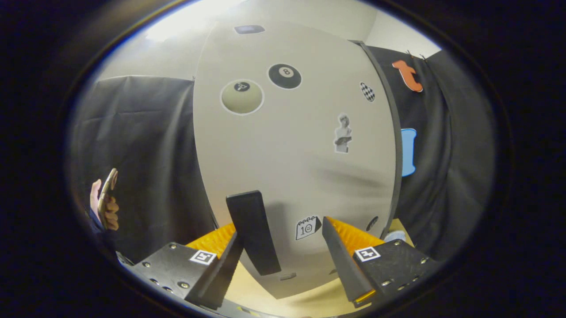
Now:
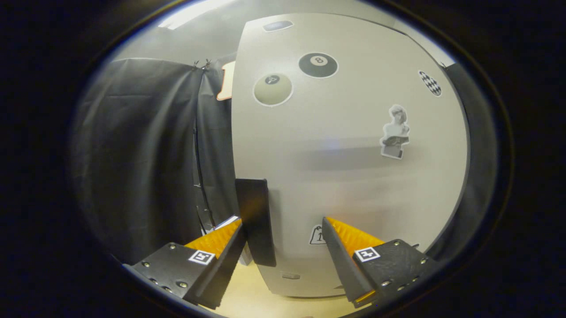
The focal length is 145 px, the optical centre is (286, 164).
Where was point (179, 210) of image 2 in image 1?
[193, 209]
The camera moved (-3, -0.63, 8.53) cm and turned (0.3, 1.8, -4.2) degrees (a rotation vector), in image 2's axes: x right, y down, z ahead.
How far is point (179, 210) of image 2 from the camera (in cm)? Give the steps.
Match in image 1: (193, 209)
Lens distortion: too large to triangulate
Depth by eye ≈ 43.4 cm
